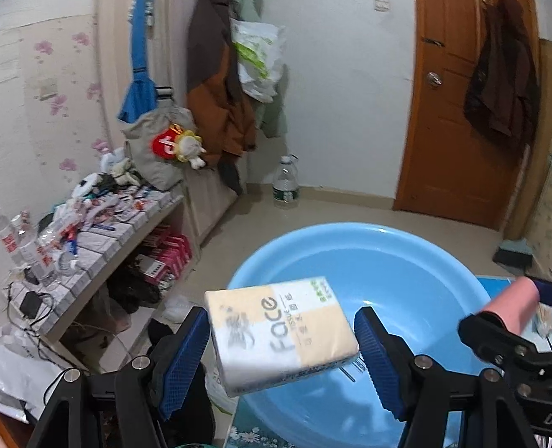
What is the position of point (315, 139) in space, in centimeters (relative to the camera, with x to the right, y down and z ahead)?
(24.4, -52.7, 152.8)

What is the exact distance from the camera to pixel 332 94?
1.347m

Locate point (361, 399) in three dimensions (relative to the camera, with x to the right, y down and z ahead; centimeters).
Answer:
(8.5, 17.4, 20.3)

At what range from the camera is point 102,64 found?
799 mm

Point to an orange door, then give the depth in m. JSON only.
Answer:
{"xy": [444, 127], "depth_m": 1.229}

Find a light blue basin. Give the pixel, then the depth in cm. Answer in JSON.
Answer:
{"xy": [387, 253], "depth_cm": 29.0}

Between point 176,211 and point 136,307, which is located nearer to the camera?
point 136,307

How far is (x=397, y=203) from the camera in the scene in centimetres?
158.0

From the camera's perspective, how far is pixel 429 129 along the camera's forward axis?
4.160 feet

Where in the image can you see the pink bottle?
[512,307]

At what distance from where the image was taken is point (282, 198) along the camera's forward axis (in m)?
1.610

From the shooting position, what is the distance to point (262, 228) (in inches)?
58.27

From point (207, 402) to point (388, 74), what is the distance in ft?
5.675

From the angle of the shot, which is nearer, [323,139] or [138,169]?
[138,169]

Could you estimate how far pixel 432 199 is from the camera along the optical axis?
148.4cm

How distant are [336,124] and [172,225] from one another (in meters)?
1.081

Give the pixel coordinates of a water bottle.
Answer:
(285,182)

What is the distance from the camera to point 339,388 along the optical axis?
0.713ft

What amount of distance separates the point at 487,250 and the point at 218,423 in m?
1.719

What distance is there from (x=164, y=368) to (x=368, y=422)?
0.216m

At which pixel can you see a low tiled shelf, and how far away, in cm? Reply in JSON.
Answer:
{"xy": [107, 249], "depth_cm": 64.2}

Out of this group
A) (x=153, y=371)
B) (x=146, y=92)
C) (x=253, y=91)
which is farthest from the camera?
(x=253, y=91)
